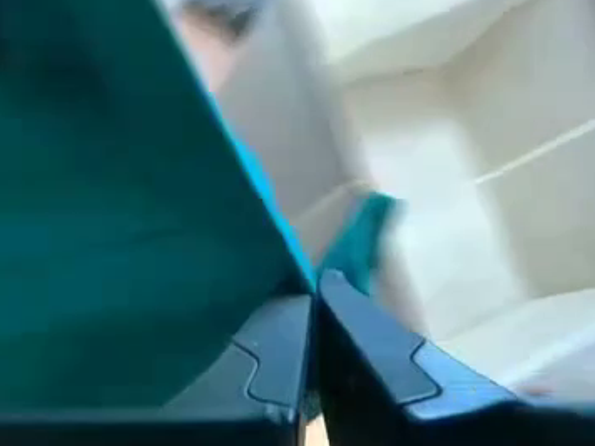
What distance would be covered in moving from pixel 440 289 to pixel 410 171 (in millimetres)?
127

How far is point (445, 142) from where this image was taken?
1.991ft

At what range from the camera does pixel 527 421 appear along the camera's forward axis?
3.8 cm

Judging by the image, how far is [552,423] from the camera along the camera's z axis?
36 millimetres

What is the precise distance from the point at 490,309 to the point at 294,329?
1.756ft

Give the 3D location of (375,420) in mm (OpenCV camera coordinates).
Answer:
(9, 24, 68)

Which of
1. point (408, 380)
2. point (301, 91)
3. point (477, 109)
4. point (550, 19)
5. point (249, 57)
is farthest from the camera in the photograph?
point (477, 109)

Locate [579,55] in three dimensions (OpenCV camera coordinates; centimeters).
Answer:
(24.5, -14.7, 48.3)

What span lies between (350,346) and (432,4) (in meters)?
0.437

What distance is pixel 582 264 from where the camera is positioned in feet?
1.731

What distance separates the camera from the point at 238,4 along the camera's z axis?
53.4 cm

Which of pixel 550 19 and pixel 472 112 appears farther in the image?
pixel 472 112

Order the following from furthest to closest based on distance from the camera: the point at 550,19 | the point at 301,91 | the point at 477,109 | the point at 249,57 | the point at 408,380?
the point at 477,109, the point at 550,19, the point at 249,57, the point at 301,91, the point at 408,380

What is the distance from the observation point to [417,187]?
1.903ft

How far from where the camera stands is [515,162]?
56.4 centimetres

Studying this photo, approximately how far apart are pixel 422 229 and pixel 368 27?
220mm

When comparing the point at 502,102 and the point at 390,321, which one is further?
the point at 502,102

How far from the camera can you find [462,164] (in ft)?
1.994

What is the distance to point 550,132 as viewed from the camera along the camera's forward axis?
1.716 feet

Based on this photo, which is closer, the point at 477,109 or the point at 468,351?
the point at 468,351

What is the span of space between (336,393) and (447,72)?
1.909ft

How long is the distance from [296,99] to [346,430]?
0.296 metres

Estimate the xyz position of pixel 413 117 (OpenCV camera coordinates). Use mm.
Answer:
(126, -116, 599)
